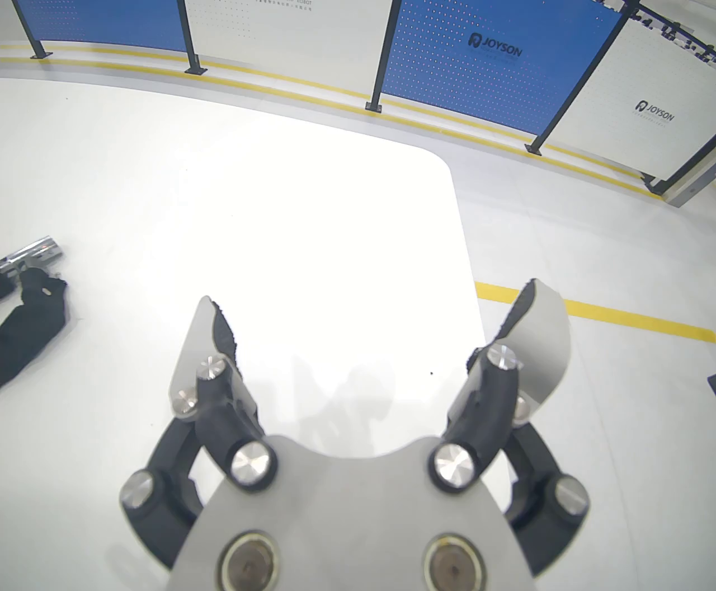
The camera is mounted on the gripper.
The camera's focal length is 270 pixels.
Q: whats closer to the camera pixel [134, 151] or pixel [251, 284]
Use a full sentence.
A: In this photo, of pixel [134, 151] and pixel [251, 284], the one closer to the camera is pixel [251, 284].
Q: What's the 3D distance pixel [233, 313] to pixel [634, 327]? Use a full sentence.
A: In the real scene, pixel [233, 313] and pixel [634, 327] are separated by 187.4 centimetres, point to point.
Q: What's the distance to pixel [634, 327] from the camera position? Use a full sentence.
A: Pixel [634, 327] has a depth from the camera of 129.2 centimetres.
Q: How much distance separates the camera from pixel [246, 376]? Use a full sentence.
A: Along the camera's viewing axis, pixel [246, 376] is 19.9 centimetres out.
